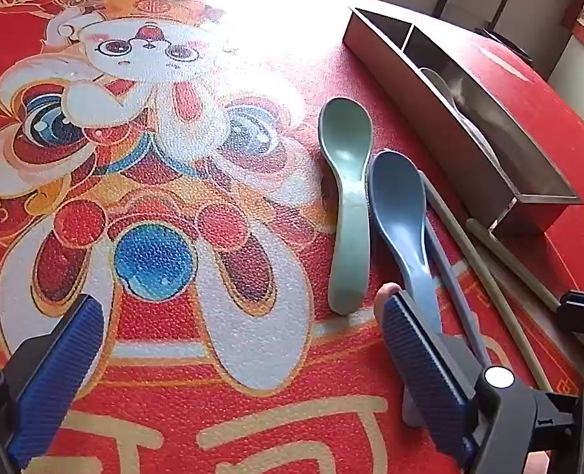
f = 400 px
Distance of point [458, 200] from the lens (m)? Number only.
0.257

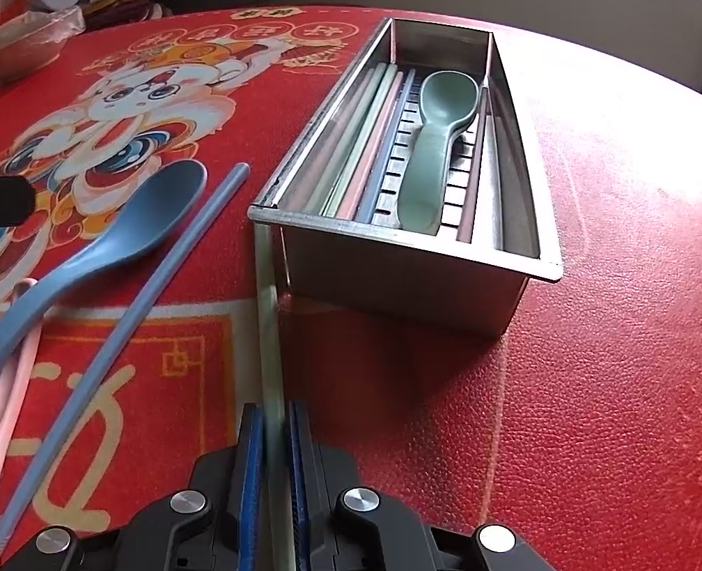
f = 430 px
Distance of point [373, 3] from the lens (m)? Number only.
1.069

